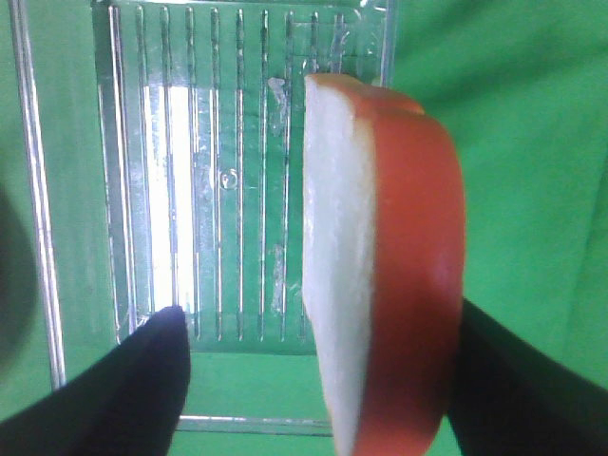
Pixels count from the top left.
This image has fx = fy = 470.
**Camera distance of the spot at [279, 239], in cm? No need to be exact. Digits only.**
24

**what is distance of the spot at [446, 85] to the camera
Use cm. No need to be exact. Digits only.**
22

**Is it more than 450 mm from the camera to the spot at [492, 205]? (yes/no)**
No.

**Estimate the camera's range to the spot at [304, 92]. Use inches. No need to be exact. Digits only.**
9

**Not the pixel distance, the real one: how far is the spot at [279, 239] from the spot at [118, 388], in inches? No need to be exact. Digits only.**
6

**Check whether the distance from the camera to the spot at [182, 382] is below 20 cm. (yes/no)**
Yes.

